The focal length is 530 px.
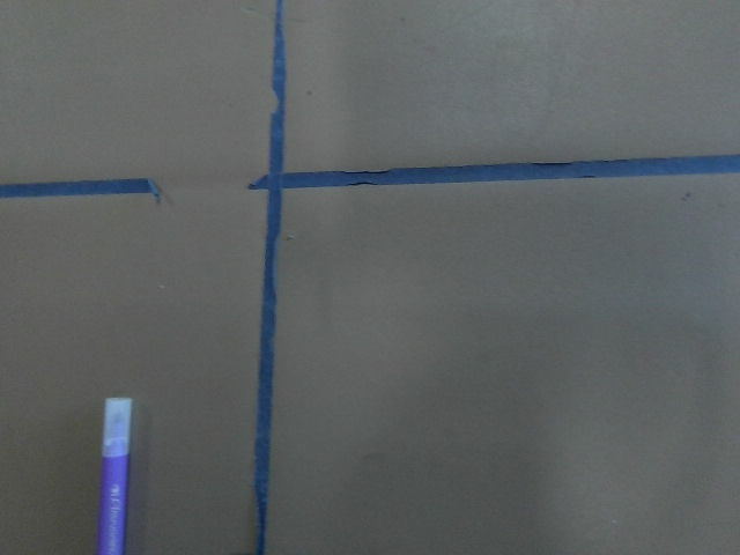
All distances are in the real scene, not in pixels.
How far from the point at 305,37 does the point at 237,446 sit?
265 millimetres

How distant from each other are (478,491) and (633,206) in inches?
7.36

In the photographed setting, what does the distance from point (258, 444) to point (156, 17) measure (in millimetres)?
293

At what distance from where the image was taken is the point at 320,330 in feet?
1.09

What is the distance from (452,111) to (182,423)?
26.1cm

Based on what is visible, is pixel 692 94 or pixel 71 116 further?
pixel 71 116

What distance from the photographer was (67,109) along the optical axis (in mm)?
372

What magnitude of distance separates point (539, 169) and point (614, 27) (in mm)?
94

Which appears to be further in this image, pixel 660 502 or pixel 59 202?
pixel 59 202

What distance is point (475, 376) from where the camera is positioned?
0.32 meters

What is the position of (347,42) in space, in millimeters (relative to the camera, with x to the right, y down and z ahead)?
(-15, -149, 340)

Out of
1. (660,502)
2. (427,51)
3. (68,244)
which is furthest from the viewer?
(68,244)

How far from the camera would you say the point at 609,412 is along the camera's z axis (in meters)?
0.30

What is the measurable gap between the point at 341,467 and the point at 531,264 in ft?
0.55

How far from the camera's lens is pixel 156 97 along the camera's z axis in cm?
36.1

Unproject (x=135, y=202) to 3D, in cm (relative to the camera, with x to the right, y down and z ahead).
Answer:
(-15.8, -4.9, 35.9)

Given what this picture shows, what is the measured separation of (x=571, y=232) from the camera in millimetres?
310

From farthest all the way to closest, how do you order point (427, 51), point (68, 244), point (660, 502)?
point (68, 244), point (427, 51), point (660, 502)

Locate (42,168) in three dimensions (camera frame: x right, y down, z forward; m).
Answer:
(-0.230, -0.075, 0.373)

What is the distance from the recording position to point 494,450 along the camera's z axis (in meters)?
0.31

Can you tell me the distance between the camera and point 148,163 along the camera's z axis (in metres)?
0.36

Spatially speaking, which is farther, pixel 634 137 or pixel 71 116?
pixel 71 116

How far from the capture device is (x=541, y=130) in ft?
1.04
